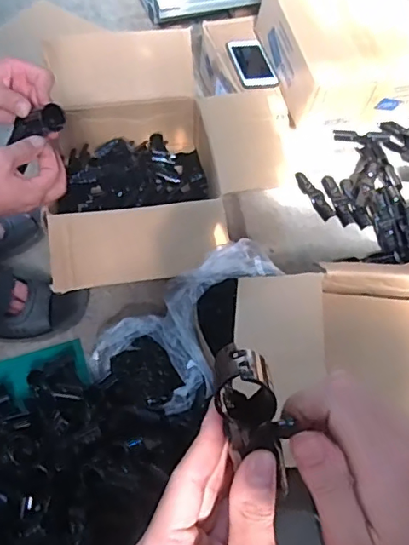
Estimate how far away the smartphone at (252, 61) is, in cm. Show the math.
Edge pixels: (238, 41), (262, 88)
Actual span across the view ≈ 11.6 cm
Span in pixels = √((262 − 238)² + (88 − 41)²) = 53 px
Focal length ≈ 530 px
Distance = focal length × actual span / span in pixels = 530 × 11.6 / 53 = 116.0 cm
